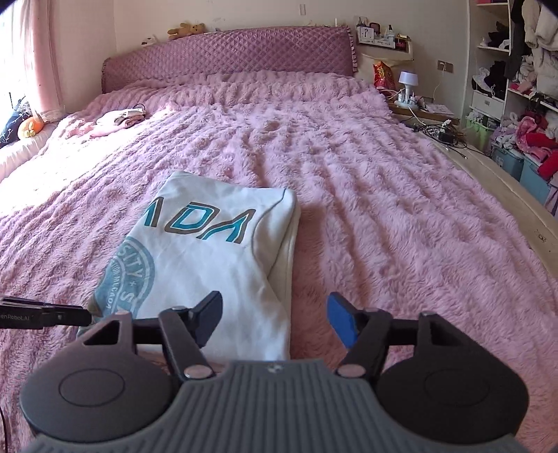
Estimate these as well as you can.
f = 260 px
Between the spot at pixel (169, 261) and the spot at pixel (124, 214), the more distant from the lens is the spot at pixel (124, 214).
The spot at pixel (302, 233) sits 14.6 inches from the camera.
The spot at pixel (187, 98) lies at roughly 52.4 inches from the camera.
